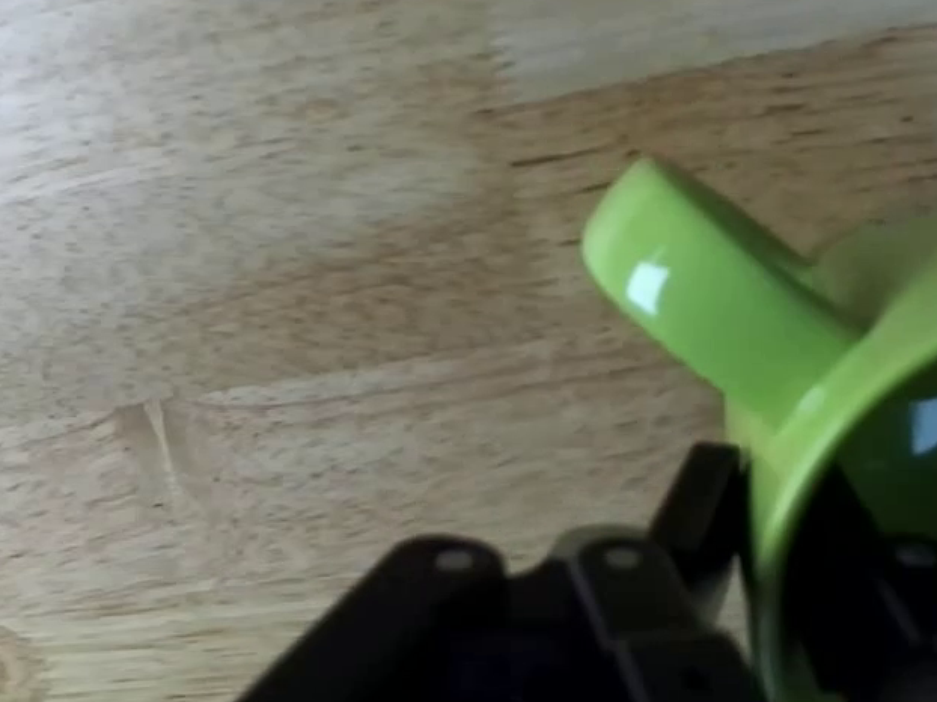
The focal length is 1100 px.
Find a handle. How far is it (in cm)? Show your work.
Position in the image: (690, 267)
Endpoints: (605, 196), (823, 378)
Apparent size = sqrt((823 - 605)^2 + (378 - 196)^2) = 284 px
Real size ≈ 3.9 cm
Distance from the camera = focal length * real size / apparent size = 1100 * 3.9 / 284 = 15.1 cm
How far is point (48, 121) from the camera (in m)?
0.25
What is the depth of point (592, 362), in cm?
25.0
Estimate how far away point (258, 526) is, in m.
0.27
